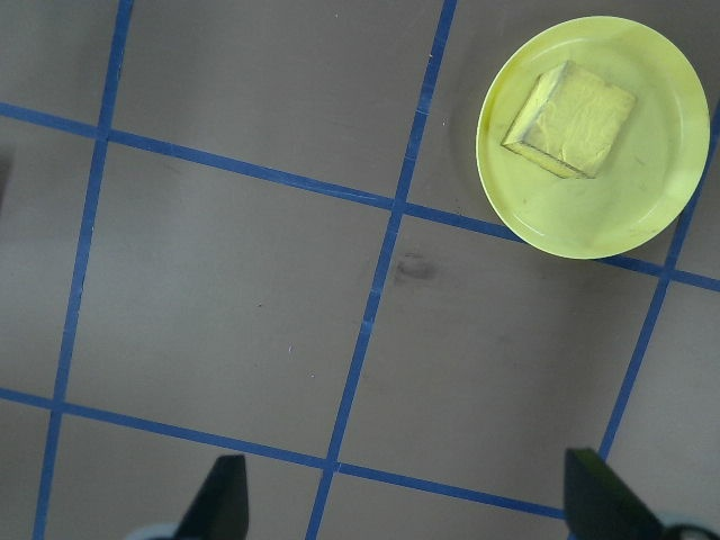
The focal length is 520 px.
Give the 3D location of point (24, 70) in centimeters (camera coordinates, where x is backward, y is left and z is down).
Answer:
(-40.3, 26.6, -15.5)

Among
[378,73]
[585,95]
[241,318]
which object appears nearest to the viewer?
[585,95]

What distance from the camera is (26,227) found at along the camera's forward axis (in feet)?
1.393

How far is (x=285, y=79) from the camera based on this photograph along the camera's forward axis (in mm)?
409

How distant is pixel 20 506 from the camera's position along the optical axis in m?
0.468

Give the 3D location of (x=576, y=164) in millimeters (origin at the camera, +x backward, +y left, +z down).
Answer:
(-364, -149, -73)

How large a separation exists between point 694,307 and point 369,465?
316 millimetres

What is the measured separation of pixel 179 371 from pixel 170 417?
1.73 inches

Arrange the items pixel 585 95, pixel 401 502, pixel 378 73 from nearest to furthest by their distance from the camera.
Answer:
pixel 585 95
pixel 378 73
pixel 401 502

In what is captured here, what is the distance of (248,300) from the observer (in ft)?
1.441

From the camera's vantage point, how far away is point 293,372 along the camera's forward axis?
0.451 metres

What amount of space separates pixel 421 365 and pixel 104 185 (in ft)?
0.993

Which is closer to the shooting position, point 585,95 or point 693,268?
point 585,95

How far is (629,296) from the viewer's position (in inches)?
17.56

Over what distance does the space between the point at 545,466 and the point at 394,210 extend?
27.0cm

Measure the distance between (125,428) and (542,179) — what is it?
1.364 feet

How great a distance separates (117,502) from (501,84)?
0.488 meters

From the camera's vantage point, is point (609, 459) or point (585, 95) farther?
point (609, 459)

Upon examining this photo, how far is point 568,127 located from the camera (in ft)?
1.180

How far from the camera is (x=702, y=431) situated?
0.470 metres

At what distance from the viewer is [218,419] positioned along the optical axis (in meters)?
0.457

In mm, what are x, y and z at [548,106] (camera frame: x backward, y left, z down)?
(-356, -126, -112)

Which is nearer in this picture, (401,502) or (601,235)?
(601,235)
